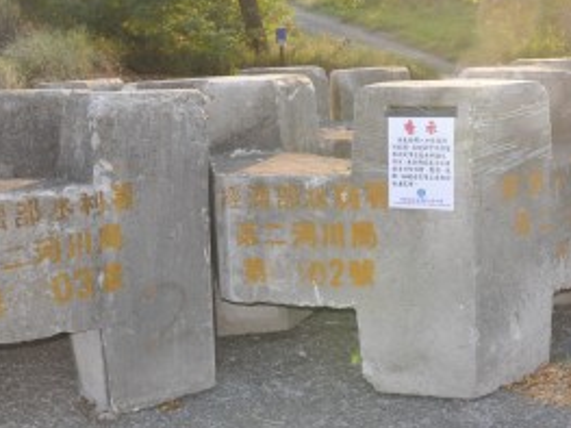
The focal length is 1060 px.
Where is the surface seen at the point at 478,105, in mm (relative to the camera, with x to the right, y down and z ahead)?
(945, -532, 5105)

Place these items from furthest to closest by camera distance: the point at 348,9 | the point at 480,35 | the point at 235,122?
the point at 348,9 > the point at 480,35 > the point at 235,122

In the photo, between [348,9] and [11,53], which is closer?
[11,53]

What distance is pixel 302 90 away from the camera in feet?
22.0

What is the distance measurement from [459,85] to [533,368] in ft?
5.41

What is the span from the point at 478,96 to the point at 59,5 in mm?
14138

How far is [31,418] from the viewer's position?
18.4ft

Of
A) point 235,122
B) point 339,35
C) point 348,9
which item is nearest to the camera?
point 235,122

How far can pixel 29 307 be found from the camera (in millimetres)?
5218

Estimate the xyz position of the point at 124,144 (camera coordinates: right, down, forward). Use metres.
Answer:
(-0.79, -0.35, 5.38)

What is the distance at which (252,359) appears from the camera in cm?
632

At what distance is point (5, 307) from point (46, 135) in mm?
1414

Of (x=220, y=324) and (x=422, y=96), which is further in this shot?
(x=220, y=324)

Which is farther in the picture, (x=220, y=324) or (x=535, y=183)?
(x=220, y=324)

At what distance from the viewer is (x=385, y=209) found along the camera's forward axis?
5.35m

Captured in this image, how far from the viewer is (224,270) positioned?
5798 mm

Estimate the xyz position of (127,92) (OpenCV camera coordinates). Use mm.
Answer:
(-799, -622, 5519)

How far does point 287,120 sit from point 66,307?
1.95 metres

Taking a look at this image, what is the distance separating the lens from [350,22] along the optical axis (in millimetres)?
38949

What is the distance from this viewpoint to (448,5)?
37188mm

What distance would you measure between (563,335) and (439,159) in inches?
72.3

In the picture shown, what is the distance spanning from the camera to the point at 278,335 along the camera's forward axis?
22.2 feet

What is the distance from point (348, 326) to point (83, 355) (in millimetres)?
1927
